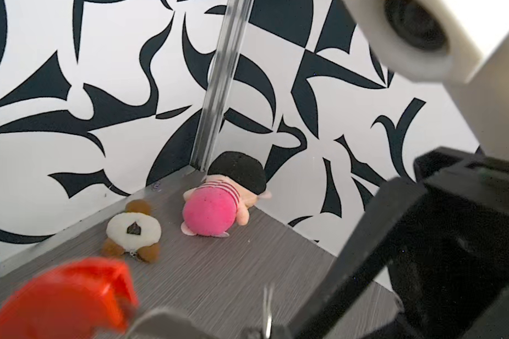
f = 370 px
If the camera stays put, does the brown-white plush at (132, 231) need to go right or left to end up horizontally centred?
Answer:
right
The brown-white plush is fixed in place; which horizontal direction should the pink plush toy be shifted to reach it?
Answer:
left
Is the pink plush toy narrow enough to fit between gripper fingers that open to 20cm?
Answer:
yes
